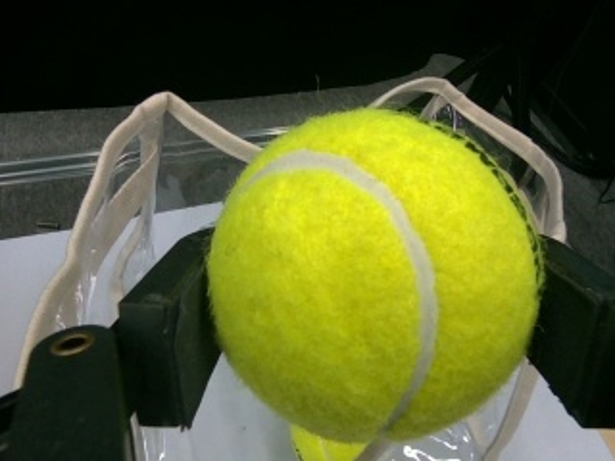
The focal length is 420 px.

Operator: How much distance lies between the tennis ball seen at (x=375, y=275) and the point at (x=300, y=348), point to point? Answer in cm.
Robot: 1.7cm
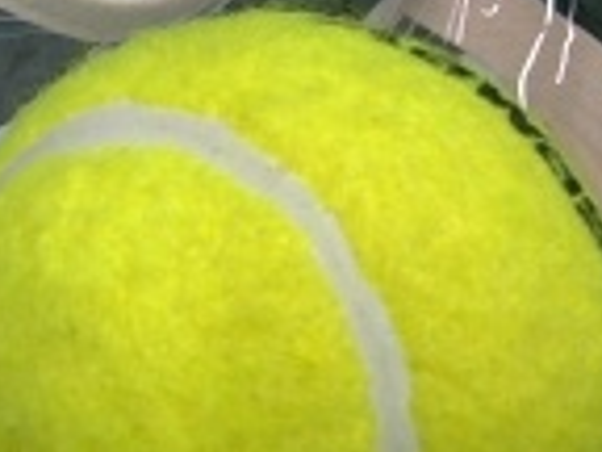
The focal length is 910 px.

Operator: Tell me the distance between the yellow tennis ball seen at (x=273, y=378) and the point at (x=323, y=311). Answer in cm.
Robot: 0.6cm
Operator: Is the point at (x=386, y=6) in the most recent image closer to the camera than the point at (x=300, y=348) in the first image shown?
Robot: no
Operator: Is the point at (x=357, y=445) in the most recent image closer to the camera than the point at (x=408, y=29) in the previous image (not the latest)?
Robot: yes
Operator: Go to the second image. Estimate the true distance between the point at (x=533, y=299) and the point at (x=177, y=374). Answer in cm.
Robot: 2.7cm
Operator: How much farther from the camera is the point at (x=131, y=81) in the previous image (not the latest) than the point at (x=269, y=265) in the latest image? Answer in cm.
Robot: 119.0cm
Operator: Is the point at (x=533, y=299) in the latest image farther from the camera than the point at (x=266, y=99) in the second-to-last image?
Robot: no
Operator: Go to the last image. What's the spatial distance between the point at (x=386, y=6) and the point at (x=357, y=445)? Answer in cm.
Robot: 25.3cm
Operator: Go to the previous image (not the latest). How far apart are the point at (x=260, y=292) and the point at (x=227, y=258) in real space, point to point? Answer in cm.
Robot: 1.0cm
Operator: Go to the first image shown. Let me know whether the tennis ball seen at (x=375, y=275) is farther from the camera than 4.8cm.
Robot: yes
